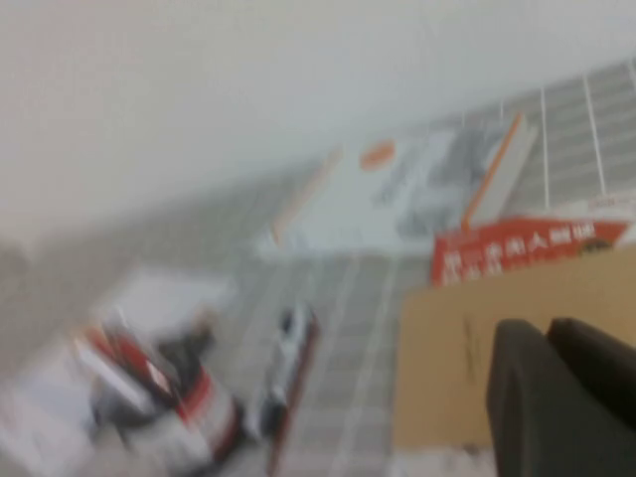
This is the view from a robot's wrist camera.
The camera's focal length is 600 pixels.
What's the distance from my viewpoint to the brown notebook at (446, 368), in metres? The brown notebook at (446, 368) is at a depth of 0.405 metres.
I'm wondering how far the surface at (403, 103) is from the brown notebook at (446, 368). Answer in metres. The brown notebook at (446, 368) and the surface at (403, 103) sit about 0.474 metres from each other.
what depth is the surface at (497, 147) at
Answer in metres. The camera is separated from the surface at (497, 147) by 0.631 metres.
